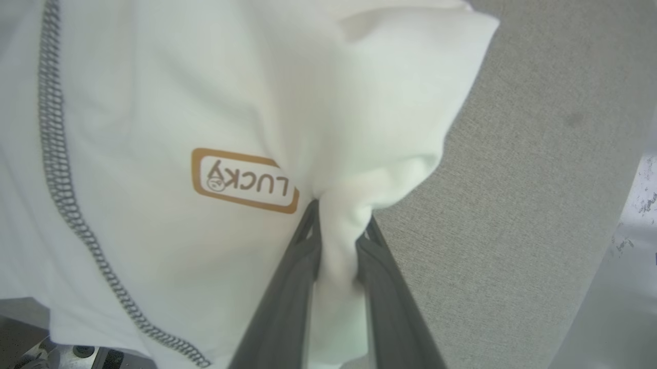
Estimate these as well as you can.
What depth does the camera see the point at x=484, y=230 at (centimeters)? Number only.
18.2
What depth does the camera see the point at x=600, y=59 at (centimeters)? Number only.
20.0
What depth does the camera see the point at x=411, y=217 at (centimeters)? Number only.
16.5
